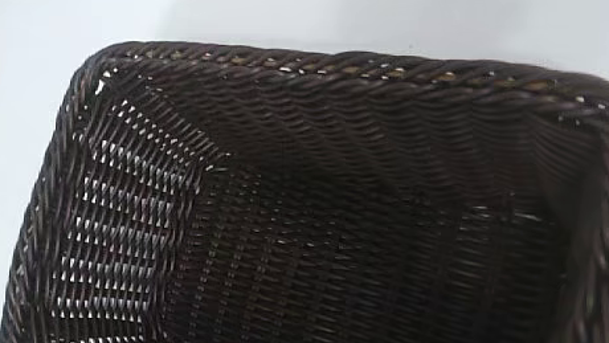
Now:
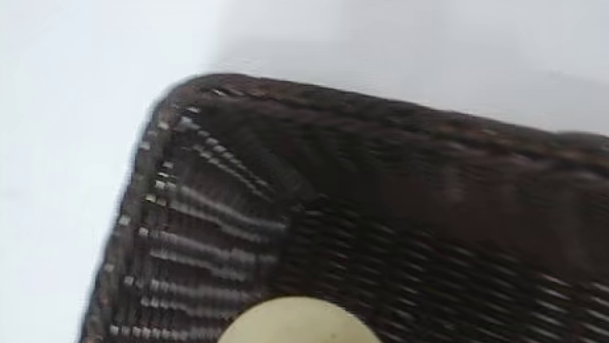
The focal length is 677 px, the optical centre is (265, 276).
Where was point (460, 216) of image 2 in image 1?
[315, 150]
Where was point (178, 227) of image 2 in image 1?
[98, 174]
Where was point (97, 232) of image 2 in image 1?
hidden
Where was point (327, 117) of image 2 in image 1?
[194, 64]
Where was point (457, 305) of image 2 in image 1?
[327, 232]
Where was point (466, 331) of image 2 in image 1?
[333, 252]
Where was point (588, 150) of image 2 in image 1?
[361, 64]
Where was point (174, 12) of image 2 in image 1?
[119, 22]
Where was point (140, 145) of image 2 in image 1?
[63, 104]
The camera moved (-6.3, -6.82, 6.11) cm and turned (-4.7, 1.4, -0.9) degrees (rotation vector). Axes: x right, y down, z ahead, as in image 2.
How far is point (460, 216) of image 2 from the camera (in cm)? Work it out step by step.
In image 1: (315, 150)
Lens distortion: small
Without the rotation = (315, 150) rotated by (4.7, -1.4, 0.9) degrees = (302, 92)
Shift in x = 302 - 460 = -158 px
Pixels from centre = 302 - 265 = 37 px
Depth = (focal length · move right - pixels from centre · move ahead) / shift = (677 · (-6.3) - 37 · 6.11) / (-158) = (-4265.1 - 226.07) / (-158) = -4491.17 / (-158) = 28.4 cm
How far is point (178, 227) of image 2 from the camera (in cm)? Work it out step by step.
In image 1: (98, 174)
Lens distortion: small
Without the rotation = (98, 174) rotated by (4.7, -1.4, 0.9) degrees = (80, 113)
Shift in y = 113 - 227 = -114 px
Pixels from centre = 113 - 276 = -163 px
Depth = (focal length · move down - pixels from centre · move ahead) / shift = (677 · (-6.82) - (-163) · 6.11) / (-114) = (-4617.14 - (-995.93)) / (-114) = -3621.21 / (-114) = 31.8 cm
